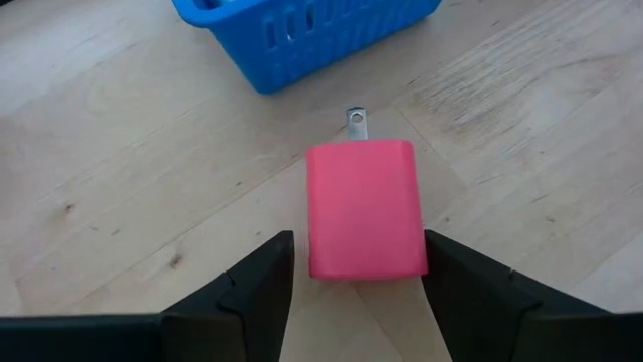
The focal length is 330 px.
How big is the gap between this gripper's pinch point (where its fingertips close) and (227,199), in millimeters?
50

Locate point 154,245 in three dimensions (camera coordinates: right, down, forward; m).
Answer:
(-0.062, 0.022, 0.117)

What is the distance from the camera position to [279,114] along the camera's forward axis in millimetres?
133

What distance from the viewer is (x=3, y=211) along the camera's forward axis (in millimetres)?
124

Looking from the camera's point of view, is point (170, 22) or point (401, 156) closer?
point (401, 156)

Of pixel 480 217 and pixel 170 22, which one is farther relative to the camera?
pixel 170 22

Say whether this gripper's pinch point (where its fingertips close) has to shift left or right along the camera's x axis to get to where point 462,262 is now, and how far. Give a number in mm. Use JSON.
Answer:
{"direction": "right", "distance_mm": 23}

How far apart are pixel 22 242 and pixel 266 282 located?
110 millimetres

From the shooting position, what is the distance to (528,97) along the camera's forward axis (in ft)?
0.432

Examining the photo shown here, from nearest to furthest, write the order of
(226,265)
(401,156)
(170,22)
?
(401,156), (226,265), (170,22)

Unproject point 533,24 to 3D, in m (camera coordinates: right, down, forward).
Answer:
(0.094, -0.071, 0.144)

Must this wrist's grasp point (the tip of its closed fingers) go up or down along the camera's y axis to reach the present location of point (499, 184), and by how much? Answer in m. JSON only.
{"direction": "up", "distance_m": 0.019}

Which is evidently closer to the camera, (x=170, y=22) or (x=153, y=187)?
(x=153, y=187)

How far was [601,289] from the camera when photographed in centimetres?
10.7

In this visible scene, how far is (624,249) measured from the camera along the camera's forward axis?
4.36 inches

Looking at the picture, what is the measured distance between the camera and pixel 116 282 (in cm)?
11.3

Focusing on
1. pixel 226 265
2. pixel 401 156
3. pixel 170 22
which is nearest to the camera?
pixel 401 156

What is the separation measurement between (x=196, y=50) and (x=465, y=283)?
5.59 inches

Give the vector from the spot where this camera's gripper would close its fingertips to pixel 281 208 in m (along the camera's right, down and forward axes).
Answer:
(-0.026, -0.010, 0.011)

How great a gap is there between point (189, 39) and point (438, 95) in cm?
11.4

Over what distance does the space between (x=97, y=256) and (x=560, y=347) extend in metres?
0.136

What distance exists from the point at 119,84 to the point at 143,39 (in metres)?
0.026

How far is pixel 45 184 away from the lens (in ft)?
0.416

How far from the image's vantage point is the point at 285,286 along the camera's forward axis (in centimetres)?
9.0

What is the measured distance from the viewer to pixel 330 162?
0.303 feet

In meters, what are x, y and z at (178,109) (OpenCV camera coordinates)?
(-0.061, -0.032, 0.136)

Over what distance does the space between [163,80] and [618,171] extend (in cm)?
18.6
